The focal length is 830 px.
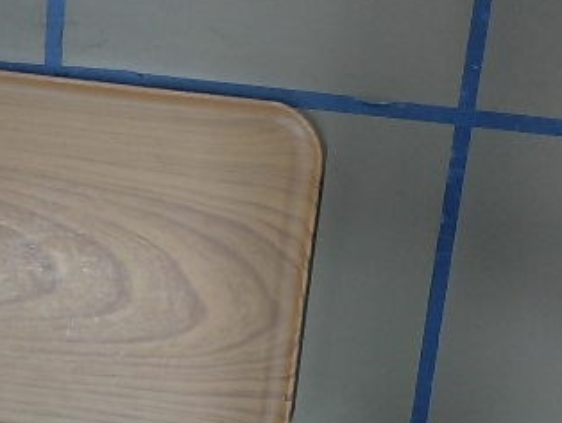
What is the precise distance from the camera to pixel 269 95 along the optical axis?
1.621 feet

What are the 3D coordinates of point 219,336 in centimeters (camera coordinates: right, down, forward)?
(-3.8, 7.7, 50.6)

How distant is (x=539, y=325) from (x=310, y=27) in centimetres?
22.8

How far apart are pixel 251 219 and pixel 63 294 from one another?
4.89 inches

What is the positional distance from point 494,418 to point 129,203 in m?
0.263

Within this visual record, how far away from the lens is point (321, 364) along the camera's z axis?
513 mm

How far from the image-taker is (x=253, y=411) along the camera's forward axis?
0.512 m

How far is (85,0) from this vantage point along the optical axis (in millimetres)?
483

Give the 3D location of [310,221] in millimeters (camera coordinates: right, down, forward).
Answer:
(17, 6, 497)

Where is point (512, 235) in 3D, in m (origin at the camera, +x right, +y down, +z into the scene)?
(0.139, 0.015, 0.511)

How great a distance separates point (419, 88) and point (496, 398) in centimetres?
19.7

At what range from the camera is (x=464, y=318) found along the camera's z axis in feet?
1.688

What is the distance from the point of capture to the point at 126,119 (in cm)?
49.1

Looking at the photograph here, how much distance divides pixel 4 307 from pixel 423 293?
0.257m

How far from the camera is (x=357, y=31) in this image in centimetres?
49.2

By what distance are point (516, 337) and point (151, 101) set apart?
265mm

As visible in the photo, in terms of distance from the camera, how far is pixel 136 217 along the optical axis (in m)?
0.497

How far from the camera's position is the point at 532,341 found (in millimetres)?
519
